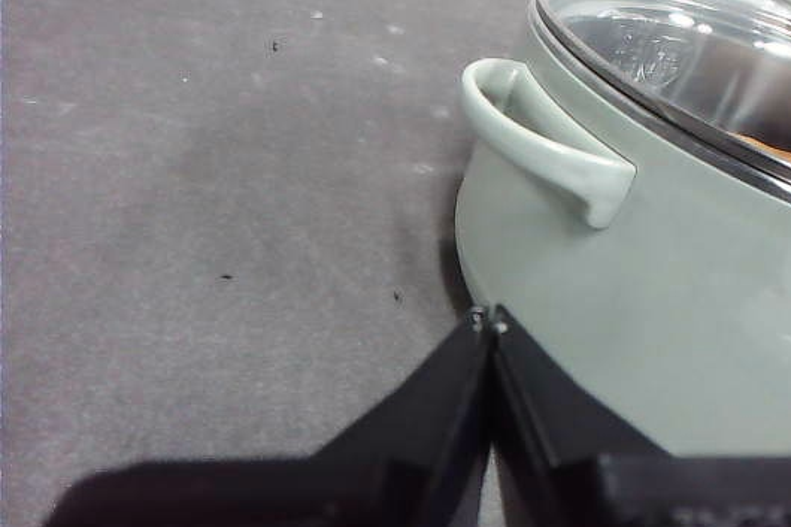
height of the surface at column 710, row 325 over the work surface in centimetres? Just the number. 8.8
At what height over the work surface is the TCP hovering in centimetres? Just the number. 12.1
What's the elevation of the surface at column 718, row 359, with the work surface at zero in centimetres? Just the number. 7.9
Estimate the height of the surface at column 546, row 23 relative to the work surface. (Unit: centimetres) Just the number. 13.9
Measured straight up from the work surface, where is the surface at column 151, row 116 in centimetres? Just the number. 0.0
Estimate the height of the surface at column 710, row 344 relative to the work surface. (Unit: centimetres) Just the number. 8.2
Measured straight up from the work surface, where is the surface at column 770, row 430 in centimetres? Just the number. 6.3
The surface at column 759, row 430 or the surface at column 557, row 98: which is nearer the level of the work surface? surface at column 759, row 430
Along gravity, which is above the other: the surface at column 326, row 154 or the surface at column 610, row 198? surface at column 610, row 198
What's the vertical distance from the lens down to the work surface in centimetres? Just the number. 21.2
